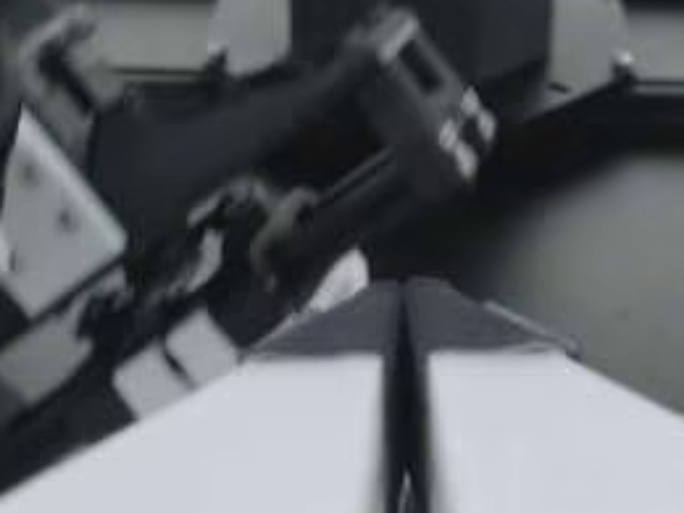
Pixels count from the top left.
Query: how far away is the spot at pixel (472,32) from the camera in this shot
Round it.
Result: 74 cm or so.
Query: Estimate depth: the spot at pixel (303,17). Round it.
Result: Looks like 77 cm.
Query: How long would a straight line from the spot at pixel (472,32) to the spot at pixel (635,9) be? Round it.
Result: Looks like 17 cm.
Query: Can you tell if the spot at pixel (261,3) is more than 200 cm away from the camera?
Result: No.
